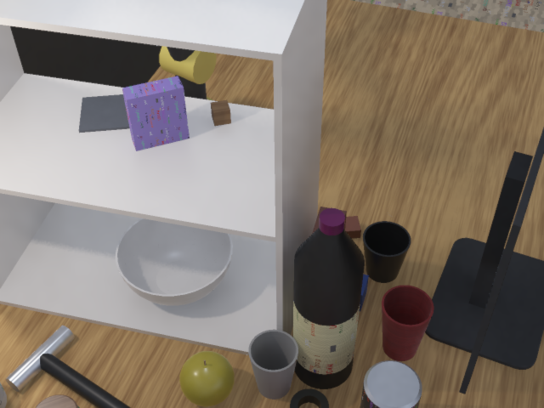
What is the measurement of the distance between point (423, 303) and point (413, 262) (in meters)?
0.173

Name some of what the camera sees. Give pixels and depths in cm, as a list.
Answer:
- hammer (61, 371): 105.8 cm
- bowl (172, 261): 121.7 cm

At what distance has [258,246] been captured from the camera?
124.4cm

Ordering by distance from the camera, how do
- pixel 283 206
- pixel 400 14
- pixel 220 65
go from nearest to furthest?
pixel 283 206, pixel 220 65, pixel 400 14

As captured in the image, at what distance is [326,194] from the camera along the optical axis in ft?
4.401

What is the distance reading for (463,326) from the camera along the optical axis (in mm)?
1122

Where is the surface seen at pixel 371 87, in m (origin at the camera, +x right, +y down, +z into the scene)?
(0.211, -0.245, 1.565)

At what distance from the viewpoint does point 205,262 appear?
121.0 centimetres

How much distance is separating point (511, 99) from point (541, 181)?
0.812 feet

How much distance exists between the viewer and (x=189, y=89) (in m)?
1.402

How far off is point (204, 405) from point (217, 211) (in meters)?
0.282

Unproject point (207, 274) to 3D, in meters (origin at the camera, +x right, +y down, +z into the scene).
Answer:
(-0.103, 0.113, 1.194)

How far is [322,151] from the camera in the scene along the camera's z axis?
142.4cm

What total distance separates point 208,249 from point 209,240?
14 mm

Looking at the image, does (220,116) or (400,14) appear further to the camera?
(400,14)

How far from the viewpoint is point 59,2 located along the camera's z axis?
78.6 centimetres

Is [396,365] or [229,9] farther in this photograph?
[396,365]

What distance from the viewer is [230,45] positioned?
72.4 centimetres
